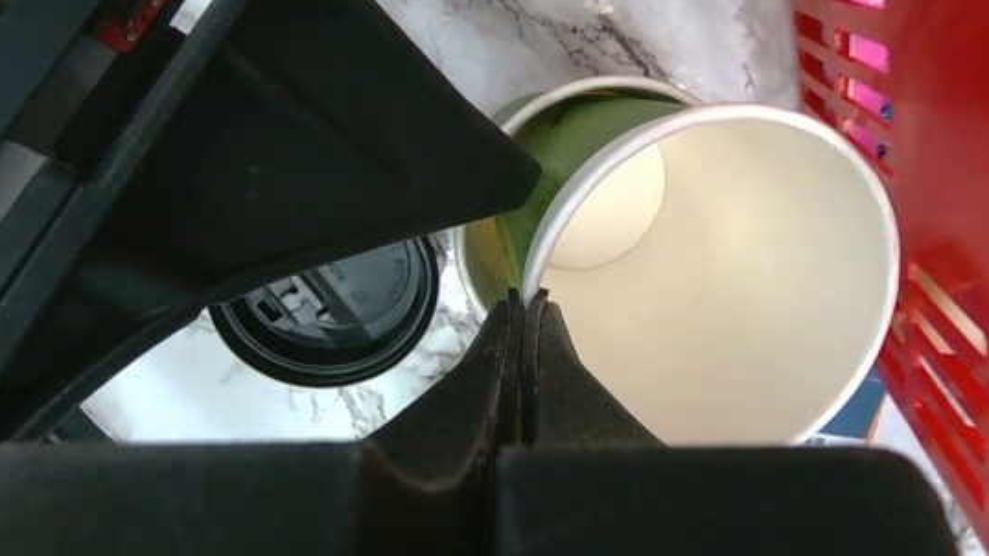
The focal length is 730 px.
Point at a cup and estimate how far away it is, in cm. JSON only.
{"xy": [711, 245], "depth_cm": 21.1}
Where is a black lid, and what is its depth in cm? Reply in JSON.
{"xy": [339, 323], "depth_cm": 31.8}
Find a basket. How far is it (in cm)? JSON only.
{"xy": [969, 24], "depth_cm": 15.1}
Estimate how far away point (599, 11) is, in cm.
29.6
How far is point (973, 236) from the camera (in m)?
0.17
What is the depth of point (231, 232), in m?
0.13
